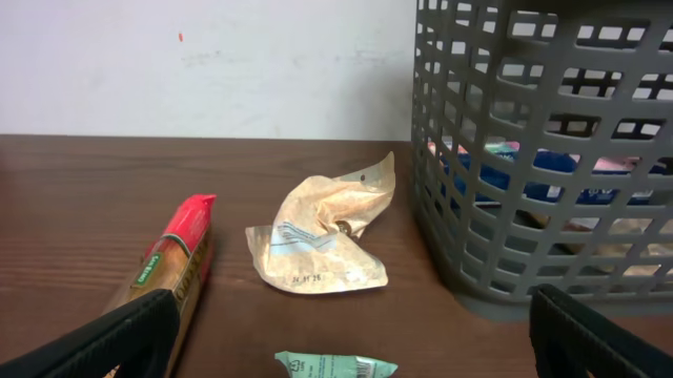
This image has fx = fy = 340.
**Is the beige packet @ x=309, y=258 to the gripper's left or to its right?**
left

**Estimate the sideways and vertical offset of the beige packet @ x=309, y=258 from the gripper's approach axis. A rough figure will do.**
2 cm to the left, then 12 cm down

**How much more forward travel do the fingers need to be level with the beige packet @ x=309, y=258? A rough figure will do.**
about 17 cm

